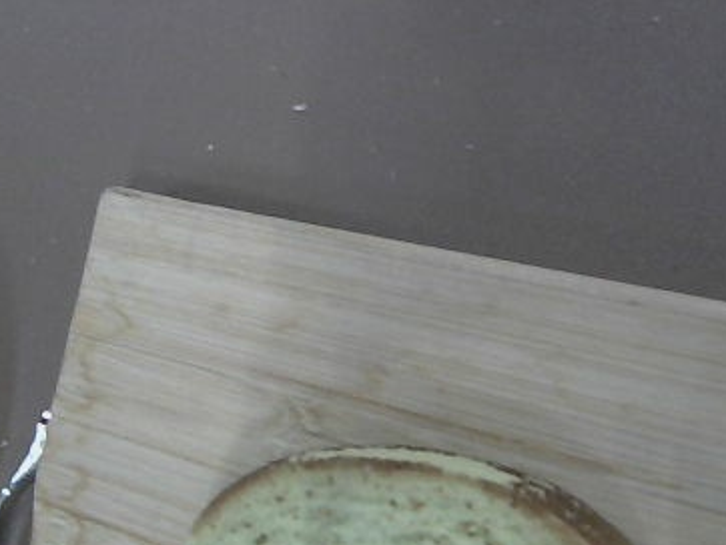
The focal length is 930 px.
range to the spot at (698, 91): 21.4 centimeters
the spot at (359, 393) range from camera: 22.0 centimeters
the spot at (183, 505) depth from viewpoint: 23.5 centimeters
the spot at (684, 181) distance from viewpoint: 21.3 centimeters
the spot at (241, 287) to the spot at (698, 91) dist: 12.0 centimeters
distance from camera to the spot at (396, 293): 21.9 centimeters
lens-to-spot at (241, 287) distance: 23.5 centimeters
